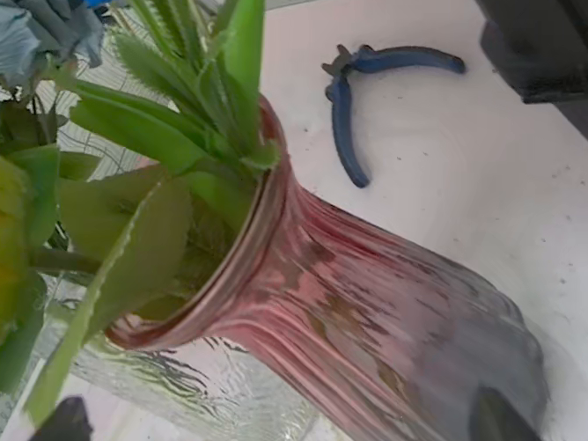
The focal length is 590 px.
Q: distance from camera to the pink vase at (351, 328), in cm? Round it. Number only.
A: 25
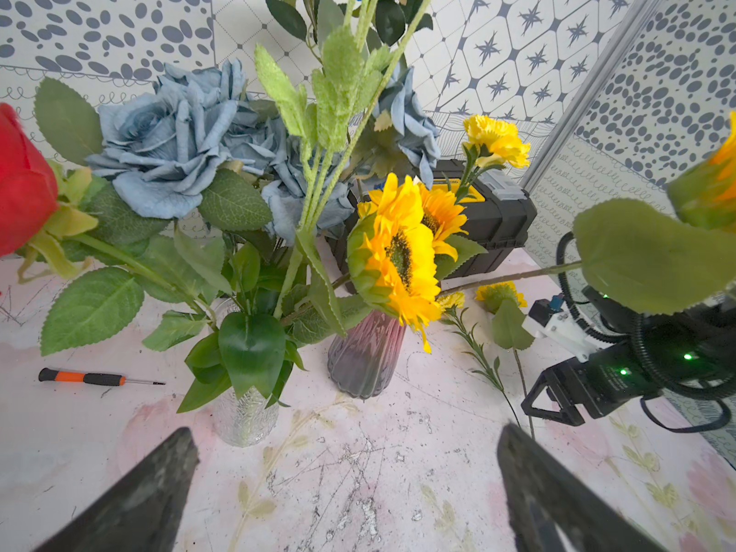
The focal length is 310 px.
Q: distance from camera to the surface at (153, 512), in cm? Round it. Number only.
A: 8
